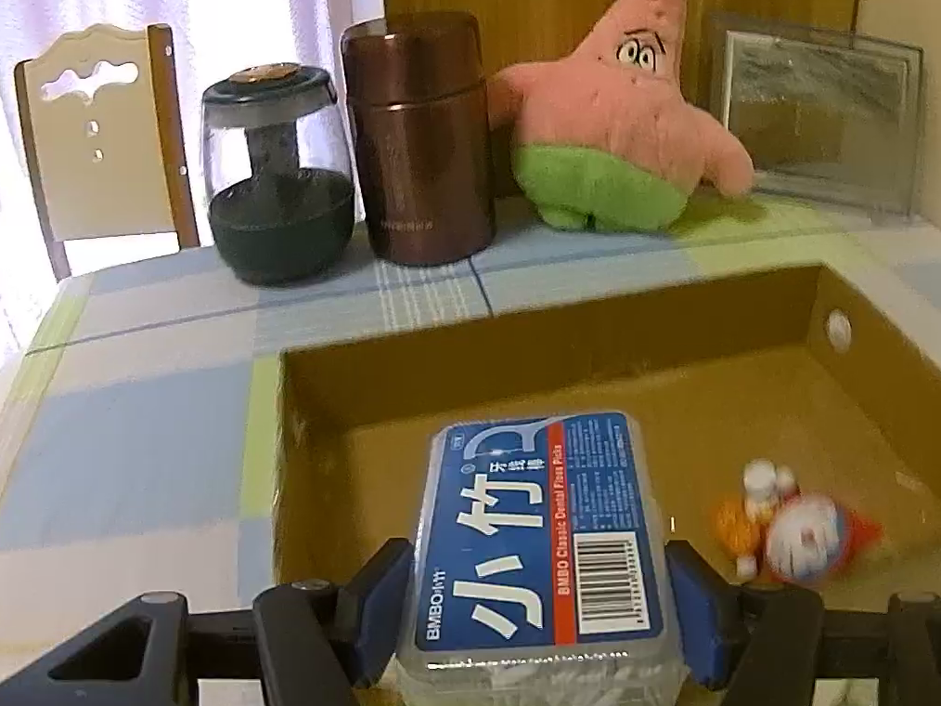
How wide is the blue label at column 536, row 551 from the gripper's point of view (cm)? 4.6cm
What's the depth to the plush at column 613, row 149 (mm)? 523mm
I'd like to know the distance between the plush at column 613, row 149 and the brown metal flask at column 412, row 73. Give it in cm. 16.7cm
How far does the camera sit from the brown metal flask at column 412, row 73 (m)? 0.473m
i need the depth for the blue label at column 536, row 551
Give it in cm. 14.0cm
